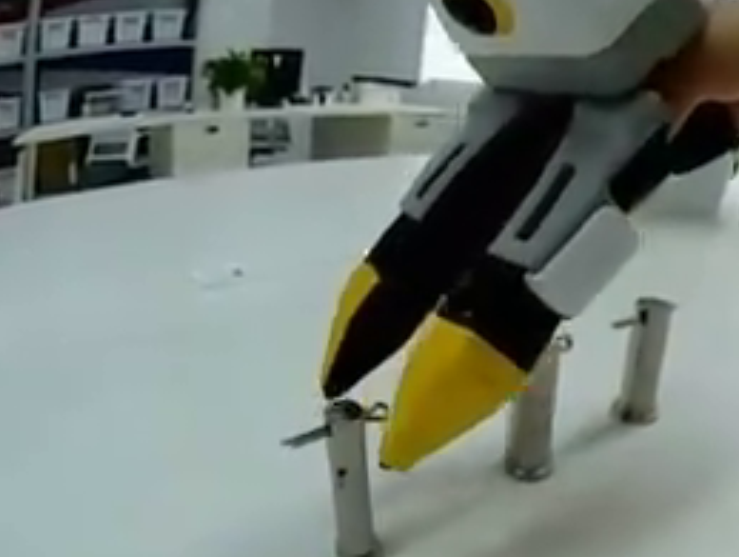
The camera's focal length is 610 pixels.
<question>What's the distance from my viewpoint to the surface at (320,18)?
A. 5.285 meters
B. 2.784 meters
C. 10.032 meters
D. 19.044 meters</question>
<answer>A</answer>
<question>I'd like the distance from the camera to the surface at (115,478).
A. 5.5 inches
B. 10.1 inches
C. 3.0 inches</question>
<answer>B</answer>
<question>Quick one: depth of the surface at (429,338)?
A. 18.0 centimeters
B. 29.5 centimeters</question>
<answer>A</answer>
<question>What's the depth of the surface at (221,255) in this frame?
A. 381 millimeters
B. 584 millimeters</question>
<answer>B</answer>
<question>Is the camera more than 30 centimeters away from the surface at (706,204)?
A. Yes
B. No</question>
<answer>A</answer>
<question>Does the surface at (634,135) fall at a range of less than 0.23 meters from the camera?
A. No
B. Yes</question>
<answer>B</answer>
